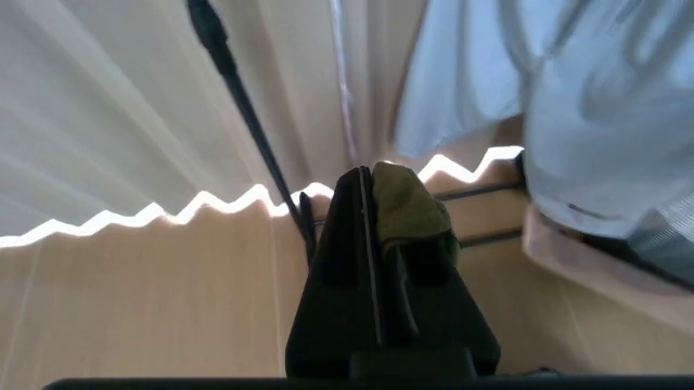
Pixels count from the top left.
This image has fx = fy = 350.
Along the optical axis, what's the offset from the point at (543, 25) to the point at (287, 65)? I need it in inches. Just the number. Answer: 9.3
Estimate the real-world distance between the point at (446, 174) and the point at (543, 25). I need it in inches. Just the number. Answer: 27.6
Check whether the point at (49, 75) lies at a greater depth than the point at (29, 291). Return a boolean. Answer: False
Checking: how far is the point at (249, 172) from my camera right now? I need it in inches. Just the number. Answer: 46.5
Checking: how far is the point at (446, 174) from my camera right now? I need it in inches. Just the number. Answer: 48.0
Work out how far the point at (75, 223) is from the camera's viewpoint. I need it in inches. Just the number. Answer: 50.1
